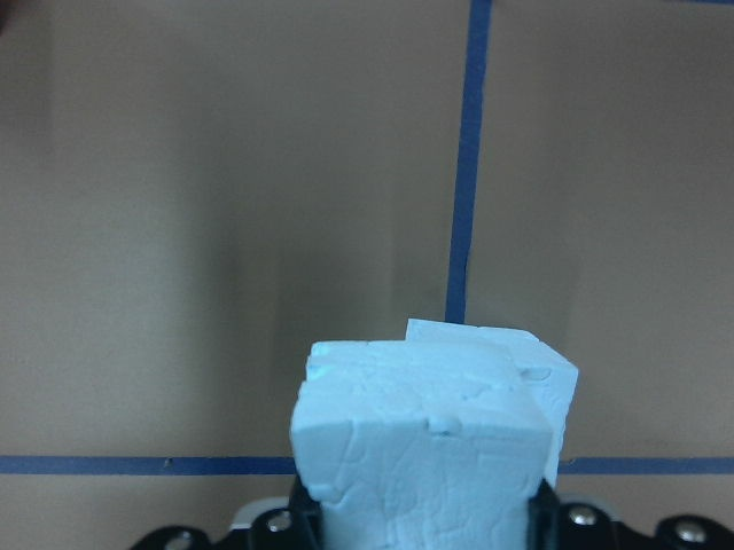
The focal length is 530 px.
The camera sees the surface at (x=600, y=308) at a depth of 0.27 metres.
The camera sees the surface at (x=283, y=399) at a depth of 0.26 metres.
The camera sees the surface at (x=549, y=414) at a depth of 0.21 metres.
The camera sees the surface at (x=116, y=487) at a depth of 0.27 metres.
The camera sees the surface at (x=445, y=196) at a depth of 0.25 metres.
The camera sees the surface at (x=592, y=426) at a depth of 0.28 metres.
